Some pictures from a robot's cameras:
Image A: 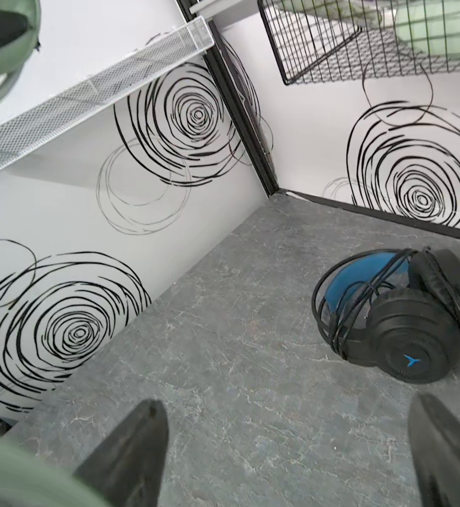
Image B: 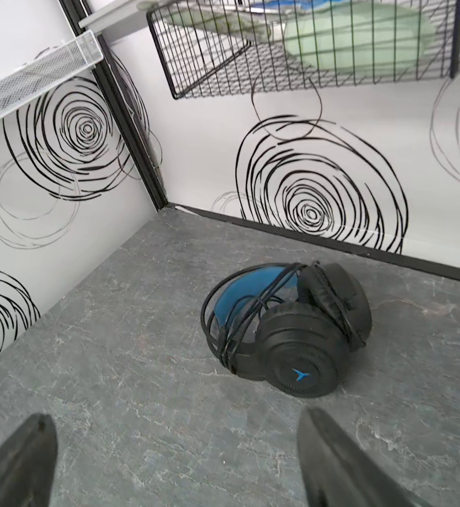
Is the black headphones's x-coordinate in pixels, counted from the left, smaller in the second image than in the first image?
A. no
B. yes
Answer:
B
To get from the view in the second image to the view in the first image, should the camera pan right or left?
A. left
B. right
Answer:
A
